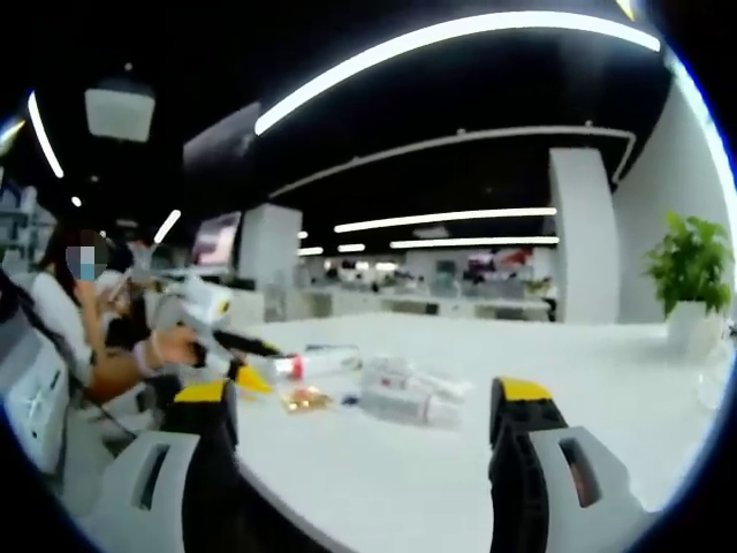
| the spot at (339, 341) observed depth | 64 cm |
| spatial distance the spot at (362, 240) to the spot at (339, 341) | 501 cm |
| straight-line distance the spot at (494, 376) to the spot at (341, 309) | 313 cm |
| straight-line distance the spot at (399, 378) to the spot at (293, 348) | 31 cm |
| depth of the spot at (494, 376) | 37 cm |
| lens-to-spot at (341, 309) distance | 344 cm |
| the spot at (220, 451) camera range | 5 cm |
